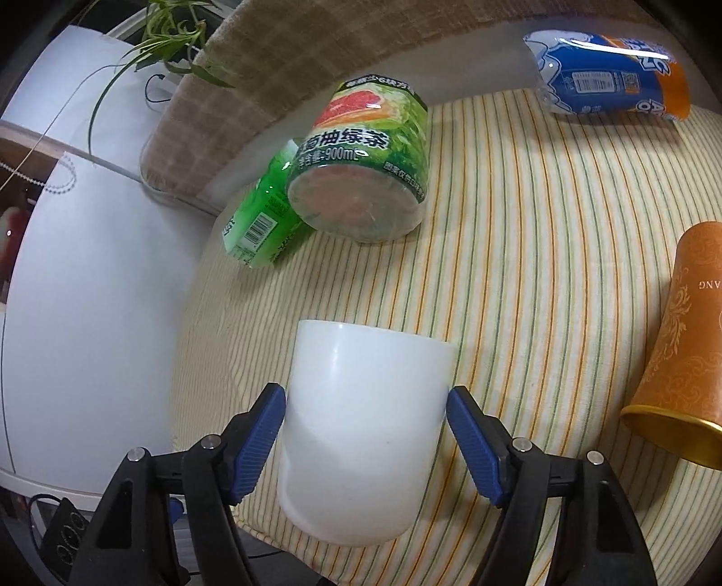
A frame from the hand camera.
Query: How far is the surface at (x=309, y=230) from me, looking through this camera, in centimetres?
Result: 24.3
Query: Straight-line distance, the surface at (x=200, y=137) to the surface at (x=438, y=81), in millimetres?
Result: 298
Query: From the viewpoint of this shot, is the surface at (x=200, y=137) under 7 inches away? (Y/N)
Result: N.
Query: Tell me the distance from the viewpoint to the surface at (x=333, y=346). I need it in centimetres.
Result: 9.4
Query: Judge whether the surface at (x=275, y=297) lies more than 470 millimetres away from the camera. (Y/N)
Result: N.
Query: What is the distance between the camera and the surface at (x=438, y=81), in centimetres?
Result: 17.3
